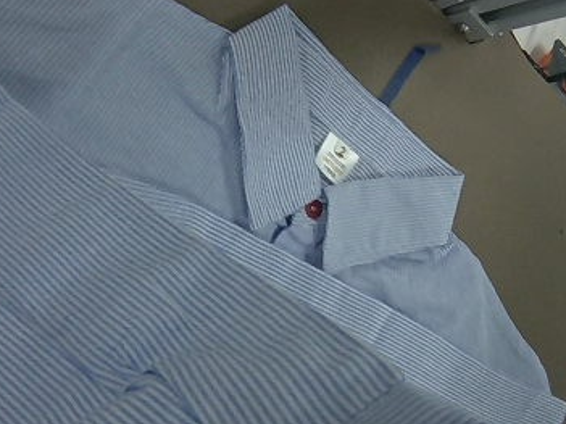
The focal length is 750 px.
**Question:** how far away is the spot at pixel column 353, row 195 from the spot at pixel column 458, row 55
Measure in cm. Reply in plain English.
**Answer:** It's about 12.9 cm.

**Question:** how far away is the spot at pixel column 108, row 97 from the spot at pixel column 279, row 381
Measure in cm. Reply in plain English.
**Answer:** About 21.0 cm, straight-line.

**Question:** how far behind the spot at pixel column 353, row 195, depth-wise, is the spot at pixel column 511, row 181 in cm? Reply in plain English.
**Answer:** Something like 7.4 cm.

**Question:** Can you measure the spot at pixel column 184, row 408 to the spot at pixel column 444, row 250 in cm? Reply in plain English.
**Answer:** 28.3 cm or so.

**Question:** Of the spot at pixel column 444, row 250 and the spot at pixel column 279, row 381, which one is farther from the camera? Reply in plain English.
**Answer:** My answer is the spot at pixel column 444, row 250.

**Question:** Give the depth of the spot at pixel column 458, row 55 relative to the camera. Measure in cm. Reply in plain English.
**Answer:** The spot at pixel column 458, row 55 sits about 49.9 cm away.

